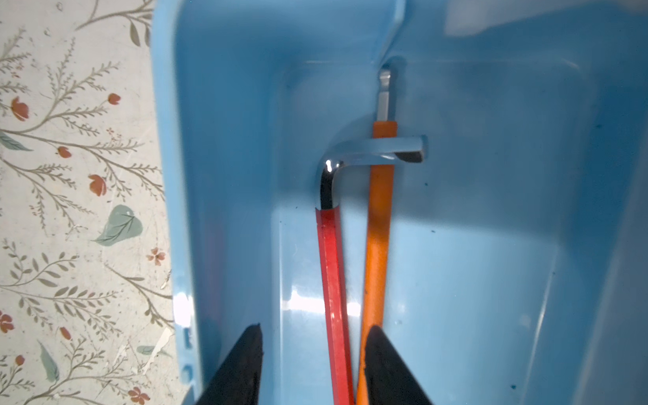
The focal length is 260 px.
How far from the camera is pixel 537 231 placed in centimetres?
12.9

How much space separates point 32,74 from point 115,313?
136 millimetres

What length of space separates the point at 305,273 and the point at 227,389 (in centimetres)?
7.8

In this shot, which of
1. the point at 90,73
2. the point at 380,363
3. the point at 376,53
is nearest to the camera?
the point at 380,363

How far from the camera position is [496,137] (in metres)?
0.120

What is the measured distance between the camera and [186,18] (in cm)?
5.5

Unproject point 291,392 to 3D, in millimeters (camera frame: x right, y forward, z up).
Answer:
(-20, 163, -107)

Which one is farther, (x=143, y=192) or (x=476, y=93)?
(x=143, y=192)

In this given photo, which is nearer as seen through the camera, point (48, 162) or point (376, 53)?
point (376, 53)

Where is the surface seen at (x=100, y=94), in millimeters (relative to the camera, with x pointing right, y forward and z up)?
(-118, 132, 53)

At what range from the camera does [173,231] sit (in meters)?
0.066

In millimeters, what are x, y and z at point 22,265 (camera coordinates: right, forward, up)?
(-194, 163, -38)

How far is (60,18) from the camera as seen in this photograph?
124 millimetres

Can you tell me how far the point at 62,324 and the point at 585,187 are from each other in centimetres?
30.4

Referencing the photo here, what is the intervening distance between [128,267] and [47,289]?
0.063m

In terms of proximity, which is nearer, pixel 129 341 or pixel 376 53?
pixel 376 53

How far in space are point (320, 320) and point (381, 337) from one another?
0.070m

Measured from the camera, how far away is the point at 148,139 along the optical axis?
0.136 m

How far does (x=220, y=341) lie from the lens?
0.277 feet

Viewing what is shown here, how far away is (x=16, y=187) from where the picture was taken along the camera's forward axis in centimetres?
15.0

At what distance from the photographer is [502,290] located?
0.451 ft

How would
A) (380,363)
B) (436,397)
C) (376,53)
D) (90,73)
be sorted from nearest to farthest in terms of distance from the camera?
(380,363)
(376,53)
(90,73)
(436,397)
